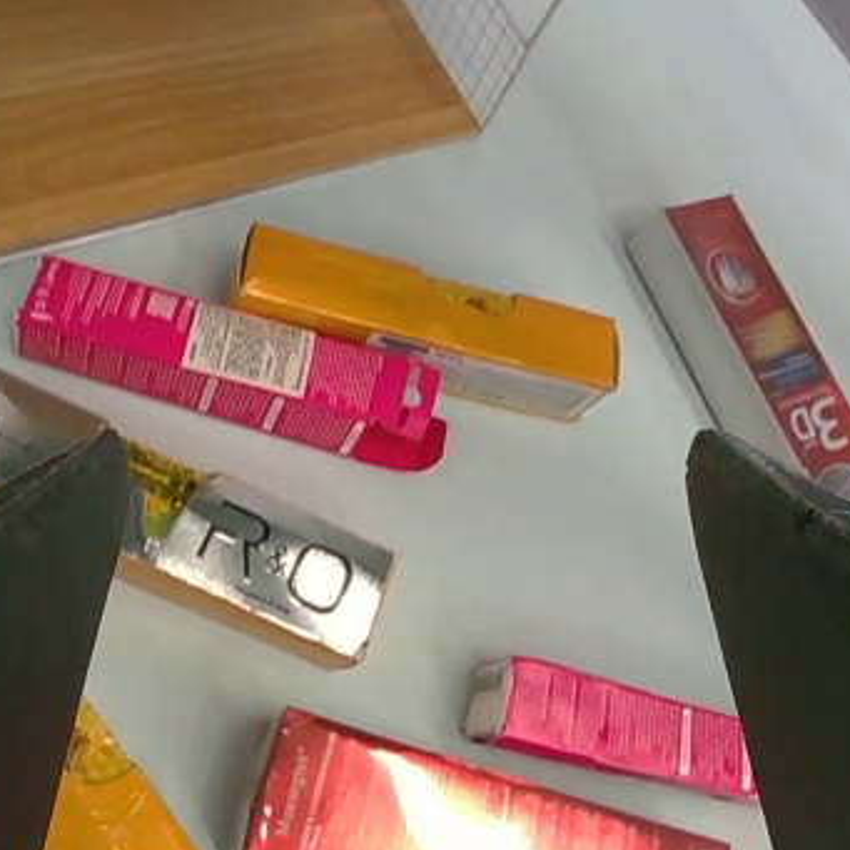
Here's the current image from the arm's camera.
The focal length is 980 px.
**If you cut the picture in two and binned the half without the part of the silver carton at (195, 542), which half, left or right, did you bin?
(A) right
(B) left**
A

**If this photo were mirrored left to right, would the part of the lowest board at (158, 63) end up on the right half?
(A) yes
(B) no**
A

